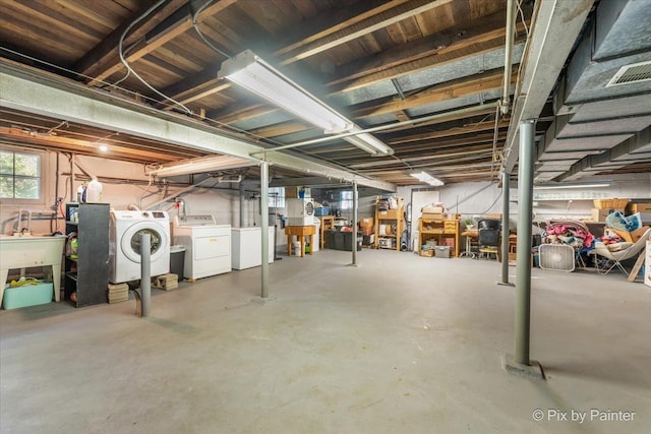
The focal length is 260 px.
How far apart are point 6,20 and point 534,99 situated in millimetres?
3255

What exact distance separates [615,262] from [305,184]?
6949 millimetres

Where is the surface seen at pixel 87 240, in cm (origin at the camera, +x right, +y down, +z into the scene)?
(-322, 32, 351)

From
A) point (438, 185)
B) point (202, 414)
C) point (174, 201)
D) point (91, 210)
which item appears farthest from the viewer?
point (438, 185)

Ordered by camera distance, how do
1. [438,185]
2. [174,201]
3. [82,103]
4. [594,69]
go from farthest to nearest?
[438,185], [174,201], [82,103], [594,69]

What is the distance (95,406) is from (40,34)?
238cm

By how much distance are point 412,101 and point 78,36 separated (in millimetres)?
2437

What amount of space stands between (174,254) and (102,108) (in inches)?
121

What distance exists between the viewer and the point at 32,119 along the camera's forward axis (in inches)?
117

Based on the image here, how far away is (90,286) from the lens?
3484mm

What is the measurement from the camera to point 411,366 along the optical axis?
82.5 inches

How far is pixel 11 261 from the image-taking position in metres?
3.37

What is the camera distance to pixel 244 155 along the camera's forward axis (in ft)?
11.5

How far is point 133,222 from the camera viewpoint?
13.1 feet

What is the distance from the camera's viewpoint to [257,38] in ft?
5.40

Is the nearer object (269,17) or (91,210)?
(269,17)

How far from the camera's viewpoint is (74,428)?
1476 millimetres

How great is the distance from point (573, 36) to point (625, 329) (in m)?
3.33

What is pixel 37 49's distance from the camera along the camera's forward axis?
5.82ft

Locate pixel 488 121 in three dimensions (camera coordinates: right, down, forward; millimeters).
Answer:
(1838, -1076, 2914)

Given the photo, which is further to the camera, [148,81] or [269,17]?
[148,81]

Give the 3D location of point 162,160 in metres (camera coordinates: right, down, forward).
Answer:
(-3.19, -1.11, 5.05)

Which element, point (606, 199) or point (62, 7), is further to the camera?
point (606, 199)
